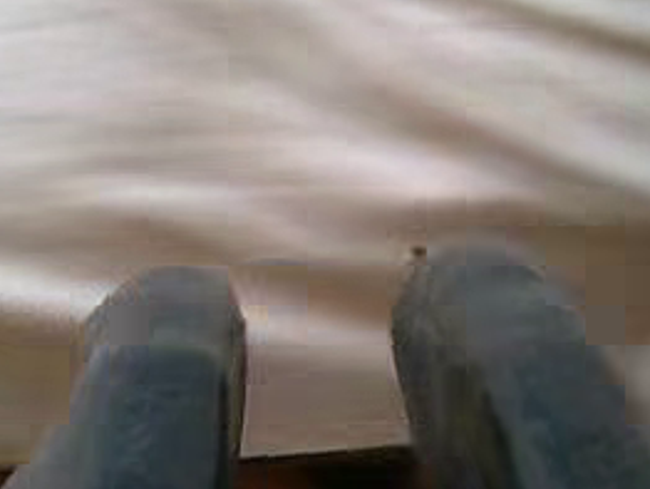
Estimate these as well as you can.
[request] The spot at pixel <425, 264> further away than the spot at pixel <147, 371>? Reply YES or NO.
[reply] YES
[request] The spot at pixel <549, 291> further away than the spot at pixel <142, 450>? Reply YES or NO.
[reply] YES
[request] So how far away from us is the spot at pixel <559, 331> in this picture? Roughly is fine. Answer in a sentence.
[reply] The estimated depth of the spot at pixel <559, 331> from the camera is 7 centimetres.
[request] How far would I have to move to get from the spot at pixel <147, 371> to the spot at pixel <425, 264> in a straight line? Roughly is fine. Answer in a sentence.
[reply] A string stretched from the spot at pixel <147, 371> to the spot at pixel <425, 264> would measure 4 centimetres.
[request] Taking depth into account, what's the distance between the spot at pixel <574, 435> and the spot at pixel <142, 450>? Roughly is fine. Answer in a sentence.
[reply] The Euclidean distance from the spot at pixel <574, 435> to the spot at pixel <142, 450> measures 3 centimetres.
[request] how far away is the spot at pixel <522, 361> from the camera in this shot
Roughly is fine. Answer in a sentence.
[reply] The spot at pixel <522, 361> is at a depth of 7 centimetres.
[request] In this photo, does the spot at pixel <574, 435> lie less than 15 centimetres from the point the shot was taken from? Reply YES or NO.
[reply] YES
